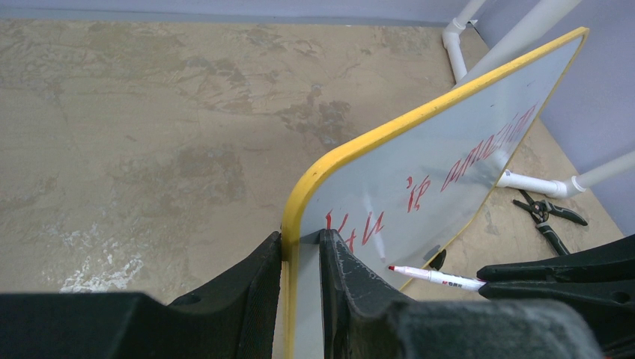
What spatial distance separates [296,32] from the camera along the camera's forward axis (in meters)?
0.56

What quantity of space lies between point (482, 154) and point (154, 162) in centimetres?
34.2

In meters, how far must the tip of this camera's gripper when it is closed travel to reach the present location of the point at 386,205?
0.06

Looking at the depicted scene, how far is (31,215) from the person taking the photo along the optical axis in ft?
0.99

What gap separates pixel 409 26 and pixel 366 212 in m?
0.66

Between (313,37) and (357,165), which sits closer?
(357,165)

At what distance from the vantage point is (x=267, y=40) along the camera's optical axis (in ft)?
1.72

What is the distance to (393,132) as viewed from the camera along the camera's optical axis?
0.463 ft

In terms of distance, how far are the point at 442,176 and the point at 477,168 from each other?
3.35 inches

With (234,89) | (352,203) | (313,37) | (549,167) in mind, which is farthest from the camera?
(549,167)

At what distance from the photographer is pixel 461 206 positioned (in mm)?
350

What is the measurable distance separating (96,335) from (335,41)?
622mm

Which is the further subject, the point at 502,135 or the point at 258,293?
the point at 502,135

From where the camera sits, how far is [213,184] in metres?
0.38

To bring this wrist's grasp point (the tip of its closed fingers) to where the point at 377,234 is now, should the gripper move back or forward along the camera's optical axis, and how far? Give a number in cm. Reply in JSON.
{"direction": "forward", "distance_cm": 5.8}

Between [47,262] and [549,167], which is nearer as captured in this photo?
[47,262]

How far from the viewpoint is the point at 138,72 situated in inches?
16.14

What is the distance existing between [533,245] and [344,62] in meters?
0.45

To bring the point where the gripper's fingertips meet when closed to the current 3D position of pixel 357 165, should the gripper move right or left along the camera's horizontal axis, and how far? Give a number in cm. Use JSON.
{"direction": "right", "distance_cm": 2.3}

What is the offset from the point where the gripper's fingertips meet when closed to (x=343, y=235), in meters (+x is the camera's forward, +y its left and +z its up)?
(0.022, -0.019, -0.004)

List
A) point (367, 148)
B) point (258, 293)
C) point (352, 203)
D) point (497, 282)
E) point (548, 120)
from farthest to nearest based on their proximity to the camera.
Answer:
point (548, 120), point (497, 282), point (352, 203), point (367, 148), point (258, 293)

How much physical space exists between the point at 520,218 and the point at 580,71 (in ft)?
1.32

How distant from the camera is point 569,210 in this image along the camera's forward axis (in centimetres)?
60.1

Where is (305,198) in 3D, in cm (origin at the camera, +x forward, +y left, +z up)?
(12.5, 0.7, -0.6)

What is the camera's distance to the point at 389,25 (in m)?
0.68

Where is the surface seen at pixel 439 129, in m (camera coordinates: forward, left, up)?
(0.178, -0.065, 0.030)

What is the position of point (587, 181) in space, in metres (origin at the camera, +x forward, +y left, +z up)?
(0.573, -0.477, 0.002)
